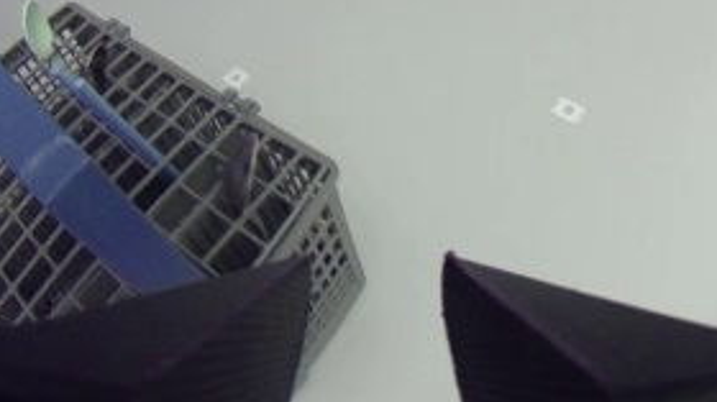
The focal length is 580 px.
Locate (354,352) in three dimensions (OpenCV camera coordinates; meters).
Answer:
(-0.002, 0.081, 0.303)

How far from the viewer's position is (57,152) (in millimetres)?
125

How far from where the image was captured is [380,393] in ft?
0.951

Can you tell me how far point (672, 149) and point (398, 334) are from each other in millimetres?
204

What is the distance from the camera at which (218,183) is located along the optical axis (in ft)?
0.736

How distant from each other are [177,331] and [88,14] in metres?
0.286

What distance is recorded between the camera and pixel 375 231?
0.336 m

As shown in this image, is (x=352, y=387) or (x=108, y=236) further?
(x=352, y=387)

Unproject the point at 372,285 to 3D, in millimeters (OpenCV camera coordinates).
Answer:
(8, 47, 321)

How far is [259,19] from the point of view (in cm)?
44.2

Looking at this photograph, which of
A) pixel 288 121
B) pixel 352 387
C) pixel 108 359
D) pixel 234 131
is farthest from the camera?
pixel 288 121

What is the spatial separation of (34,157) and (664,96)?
0.366m

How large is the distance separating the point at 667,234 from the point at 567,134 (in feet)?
0.295

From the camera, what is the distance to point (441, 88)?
380 millimetres

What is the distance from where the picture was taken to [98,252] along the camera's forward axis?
5.67 inches

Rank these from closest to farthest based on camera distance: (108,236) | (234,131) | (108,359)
(108,359) → (108,236) → (234,131)

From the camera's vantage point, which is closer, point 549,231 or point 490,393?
point 490,393

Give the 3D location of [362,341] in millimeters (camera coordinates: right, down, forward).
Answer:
(2, 76, 306)

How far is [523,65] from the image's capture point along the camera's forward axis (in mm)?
380

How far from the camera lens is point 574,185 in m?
0.329

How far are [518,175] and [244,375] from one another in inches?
11.48

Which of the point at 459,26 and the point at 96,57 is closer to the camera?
the point at 96,57

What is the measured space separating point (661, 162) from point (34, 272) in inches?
13.54
